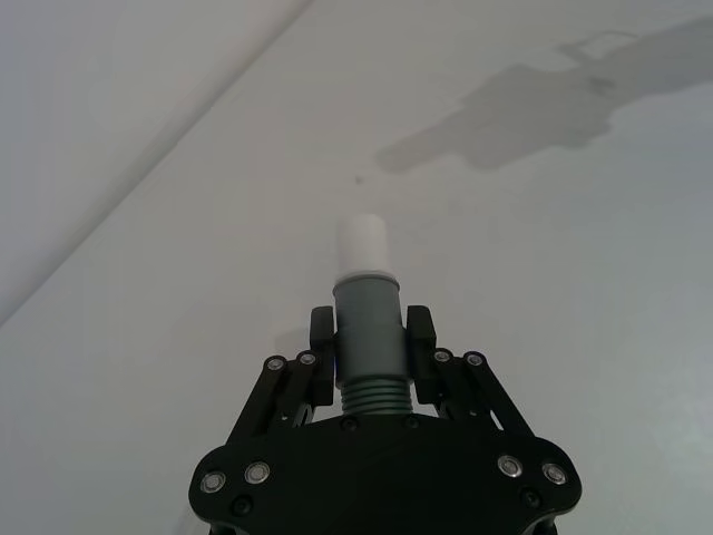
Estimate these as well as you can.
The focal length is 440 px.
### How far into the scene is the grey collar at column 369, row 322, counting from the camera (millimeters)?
150 mm

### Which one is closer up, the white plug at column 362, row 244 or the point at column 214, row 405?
The white plug at column 362, row 244

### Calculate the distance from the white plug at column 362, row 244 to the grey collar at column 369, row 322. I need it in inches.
1.5 in

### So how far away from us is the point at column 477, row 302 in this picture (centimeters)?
24.7 cm

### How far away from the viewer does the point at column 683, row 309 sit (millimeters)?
233 mm

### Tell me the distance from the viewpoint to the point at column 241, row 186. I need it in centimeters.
33.6 cm

